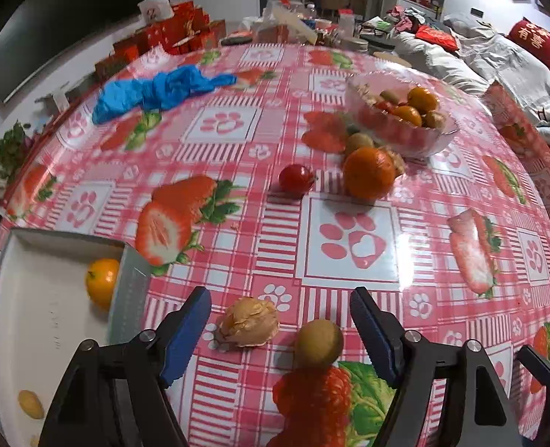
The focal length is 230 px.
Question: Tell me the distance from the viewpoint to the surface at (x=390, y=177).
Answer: Roughly 14.5 cm.

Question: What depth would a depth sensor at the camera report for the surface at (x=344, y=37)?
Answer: Roughly 43.3 cm.

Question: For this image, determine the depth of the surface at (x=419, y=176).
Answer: Roughly 18.3 cm.

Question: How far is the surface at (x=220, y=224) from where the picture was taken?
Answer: Roughly 15.9 cm.

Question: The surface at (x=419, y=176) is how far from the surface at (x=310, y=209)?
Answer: Roughly 11.8 cm.

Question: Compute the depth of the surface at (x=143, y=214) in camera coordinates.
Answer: Roughly 16.5 cm.

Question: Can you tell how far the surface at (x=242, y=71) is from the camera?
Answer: Roughly 30.5 cm.

